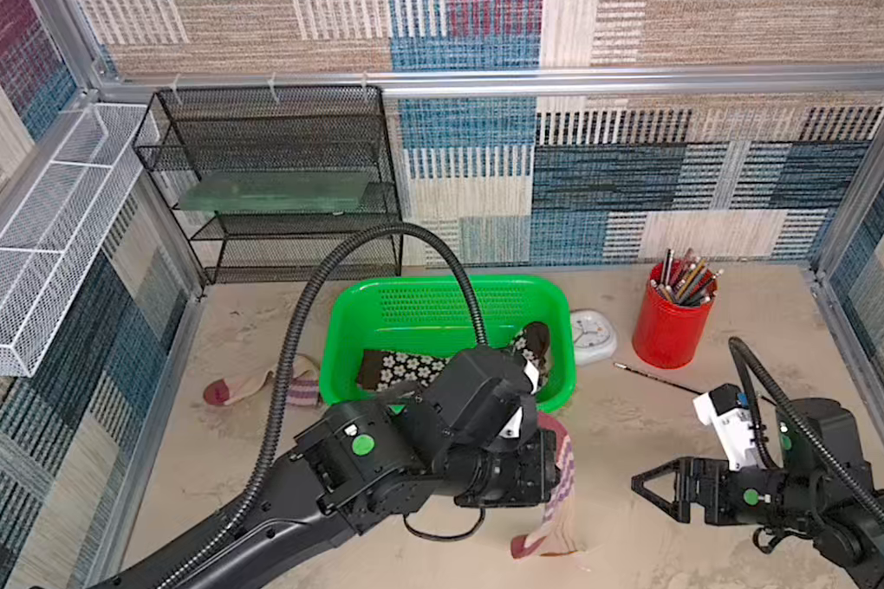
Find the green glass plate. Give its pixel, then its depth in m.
(204, 190), 1.028 m
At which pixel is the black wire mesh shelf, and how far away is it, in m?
(267, 184), 1.081 m
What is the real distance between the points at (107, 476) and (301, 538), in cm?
71.5
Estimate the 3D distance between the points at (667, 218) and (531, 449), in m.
0.752
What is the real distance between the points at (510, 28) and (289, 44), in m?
0.311
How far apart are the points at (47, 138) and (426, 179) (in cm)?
53.9
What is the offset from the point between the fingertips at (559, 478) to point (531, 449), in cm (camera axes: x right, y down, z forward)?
-3.4, -4.5, -9.0
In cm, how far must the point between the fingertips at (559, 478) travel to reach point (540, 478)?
10.8
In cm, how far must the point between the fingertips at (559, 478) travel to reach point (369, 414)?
26.7
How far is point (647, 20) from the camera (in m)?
0.909
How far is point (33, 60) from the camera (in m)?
0.840
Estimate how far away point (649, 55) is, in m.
0.951
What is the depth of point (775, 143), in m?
1.078
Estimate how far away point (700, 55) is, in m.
0.952
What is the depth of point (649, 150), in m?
1.084
